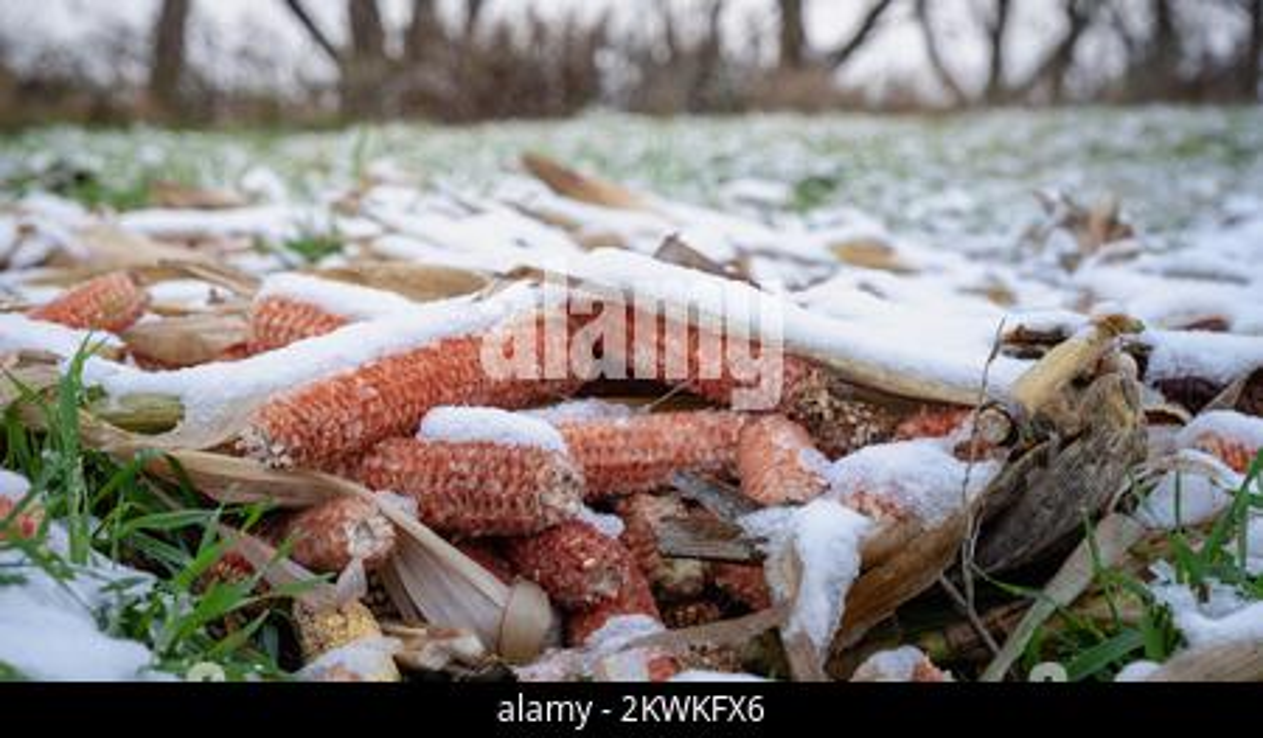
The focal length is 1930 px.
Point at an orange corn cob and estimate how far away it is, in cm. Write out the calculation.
Position in the image: (383, 402)
Edge pixels: (242, 439), (576, 380)
Size in pixels = √((576 − 242)² + (439 − 380)²) = 339 px
Real size ≈ 15.0 cm
Depth = focal length × real size ÷ size in pixels = 1930 × 15.0 ÷ 339 = 85.4 cm
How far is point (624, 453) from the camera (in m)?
0.888
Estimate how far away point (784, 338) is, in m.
0.916
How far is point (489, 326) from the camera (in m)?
0.931
